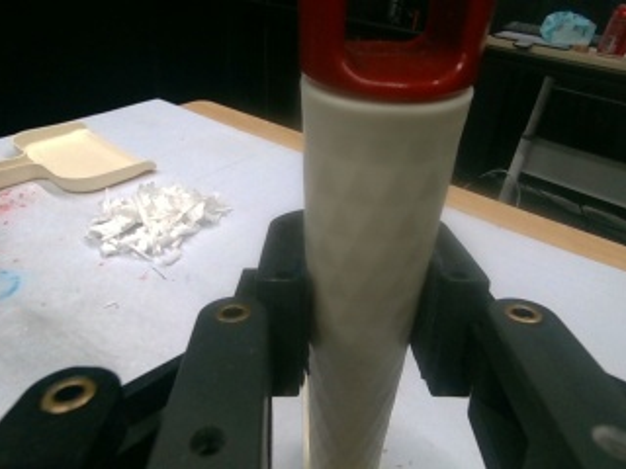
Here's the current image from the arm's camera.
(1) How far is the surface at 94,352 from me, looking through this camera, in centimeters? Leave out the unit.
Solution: 29.4
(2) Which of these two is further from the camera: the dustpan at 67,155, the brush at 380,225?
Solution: dustpan
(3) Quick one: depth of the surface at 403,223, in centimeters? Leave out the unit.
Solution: 7.1
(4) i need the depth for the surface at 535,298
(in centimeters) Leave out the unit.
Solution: 37.3
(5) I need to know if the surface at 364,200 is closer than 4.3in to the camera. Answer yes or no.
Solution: Yes.
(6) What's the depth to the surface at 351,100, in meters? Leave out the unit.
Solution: 0.060
